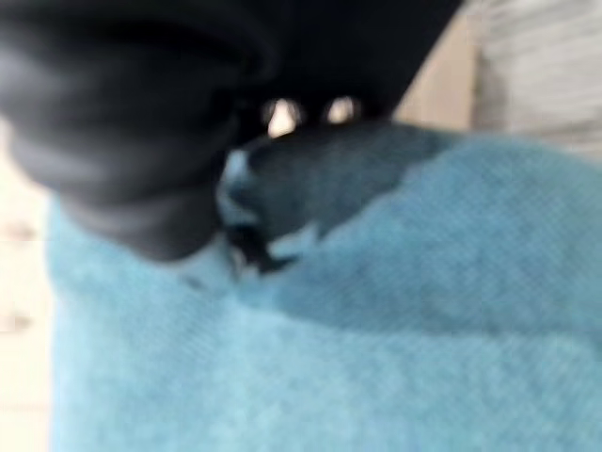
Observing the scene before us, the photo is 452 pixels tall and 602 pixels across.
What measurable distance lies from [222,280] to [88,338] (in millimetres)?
48

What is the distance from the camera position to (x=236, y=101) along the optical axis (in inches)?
3.56

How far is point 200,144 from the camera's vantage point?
0.214 feet

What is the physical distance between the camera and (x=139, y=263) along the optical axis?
0.106 meters

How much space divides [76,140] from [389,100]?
0.338 ft

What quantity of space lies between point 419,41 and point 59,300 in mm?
139

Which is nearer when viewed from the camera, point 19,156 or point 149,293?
point 19,156

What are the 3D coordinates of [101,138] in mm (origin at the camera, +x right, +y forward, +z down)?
(-34, 55, -19)

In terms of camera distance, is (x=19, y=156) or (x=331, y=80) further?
(x=331, y=80)

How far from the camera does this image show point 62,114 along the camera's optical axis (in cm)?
5.1

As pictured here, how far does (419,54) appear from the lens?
79mm

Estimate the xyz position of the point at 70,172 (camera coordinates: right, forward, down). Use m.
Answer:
(-0.044, 0.060, -0.014)

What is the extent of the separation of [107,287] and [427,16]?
12.4 centimetres

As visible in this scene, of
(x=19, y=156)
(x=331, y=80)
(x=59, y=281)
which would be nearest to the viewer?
(x=19, y=156)

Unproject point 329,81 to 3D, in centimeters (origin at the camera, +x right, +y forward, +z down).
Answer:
(1.2, 8.5, -4.5)

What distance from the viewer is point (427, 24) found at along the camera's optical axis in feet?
0.238

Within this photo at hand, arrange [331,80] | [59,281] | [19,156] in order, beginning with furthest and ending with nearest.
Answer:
1. [59,281]
2. [331,80]
3. [19,156]

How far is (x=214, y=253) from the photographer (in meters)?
0.105

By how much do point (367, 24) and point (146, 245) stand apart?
7.6 centimetres

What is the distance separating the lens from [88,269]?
0.110 m

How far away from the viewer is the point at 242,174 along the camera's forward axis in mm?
118

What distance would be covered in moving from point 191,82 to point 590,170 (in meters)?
0.145

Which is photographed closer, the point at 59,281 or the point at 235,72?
the point at 235,72
